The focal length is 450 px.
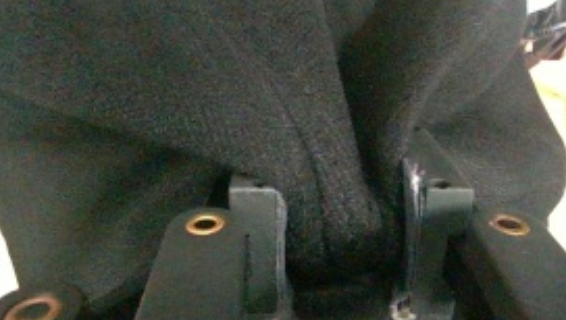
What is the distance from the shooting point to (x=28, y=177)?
12.1 cm

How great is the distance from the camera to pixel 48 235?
12.1 centimetres

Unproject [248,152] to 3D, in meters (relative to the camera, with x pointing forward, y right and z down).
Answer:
(0.083, -0.006, -0.001)

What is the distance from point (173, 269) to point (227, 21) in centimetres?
5.1

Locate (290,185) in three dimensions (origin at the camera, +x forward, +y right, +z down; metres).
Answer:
(0.083, 0.001, 0.005)

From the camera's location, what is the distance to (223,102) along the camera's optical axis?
86mm

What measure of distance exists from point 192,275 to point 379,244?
0.038m

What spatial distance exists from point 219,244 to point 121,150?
0.051m

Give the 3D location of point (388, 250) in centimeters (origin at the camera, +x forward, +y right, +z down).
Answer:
(8.6, 2.0, 1.7)

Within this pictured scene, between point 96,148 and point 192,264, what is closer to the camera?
point 192,264

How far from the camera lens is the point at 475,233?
0.242 feet

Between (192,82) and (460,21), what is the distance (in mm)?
58

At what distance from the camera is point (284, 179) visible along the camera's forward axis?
0.083 m

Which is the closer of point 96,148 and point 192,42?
point 192,42

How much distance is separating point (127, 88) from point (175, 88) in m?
0.010

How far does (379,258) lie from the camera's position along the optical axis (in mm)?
87

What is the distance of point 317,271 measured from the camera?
88 mm

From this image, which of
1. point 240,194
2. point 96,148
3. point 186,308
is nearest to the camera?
point 186,308

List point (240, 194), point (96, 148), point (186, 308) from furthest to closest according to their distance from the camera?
1. point (96, 148)
2. point (240, 194)
3. point (186, 308)

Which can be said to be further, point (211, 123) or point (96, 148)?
point (96, 148)

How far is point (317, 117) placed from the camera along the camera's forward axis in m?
0.086

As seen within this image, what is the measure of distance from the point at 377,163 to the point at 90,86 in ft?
0.197

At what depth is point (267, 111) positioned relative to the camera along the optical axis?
3.36 inches
